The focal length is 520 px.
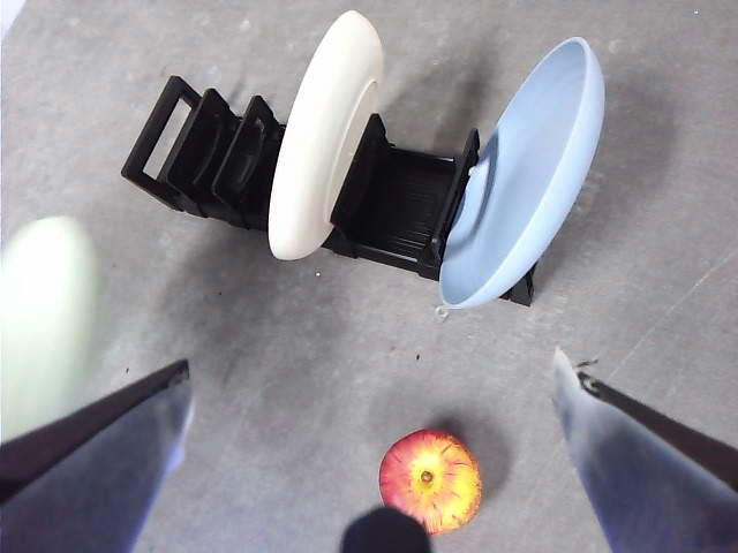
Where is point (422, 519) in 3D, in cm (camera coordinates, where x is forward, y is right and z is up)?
(34.8, 3.0, -16.3)

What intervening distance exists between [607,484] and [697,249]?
0.37 m

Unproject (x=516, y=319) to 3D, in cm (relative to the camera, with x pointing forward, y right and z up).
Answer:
(43.4, 11.5, -3.8)

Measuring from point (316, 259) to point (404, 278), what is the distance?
92 millimetres

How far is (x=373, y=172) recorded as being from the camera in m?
0.49

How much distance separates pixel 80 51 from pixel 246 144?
0.41 metres

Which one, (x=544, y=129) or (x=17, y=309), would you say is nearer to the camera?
(x=544, y=129)

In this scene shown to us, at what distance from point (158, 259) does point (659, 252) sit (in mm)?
485

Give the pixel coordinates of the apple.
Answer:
(430, 480)

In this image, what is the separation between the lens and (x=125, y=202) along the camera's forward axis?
0.61m

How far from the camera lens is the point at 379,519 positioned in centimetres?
18.7

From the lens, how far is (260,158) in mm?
512

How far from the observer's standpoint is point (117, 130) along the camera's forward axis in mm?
650

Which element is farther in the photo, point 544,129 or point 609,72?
point 609,72

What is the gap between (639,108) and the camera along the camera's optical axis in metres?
0.46

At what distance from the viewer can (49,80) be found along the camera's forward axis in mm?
722

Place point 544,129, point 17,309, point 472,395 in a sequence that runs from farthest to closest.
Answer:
1. point 17,309
2. point 472,395
3. point 544,129

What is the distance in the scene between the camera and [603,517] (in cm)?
10.9
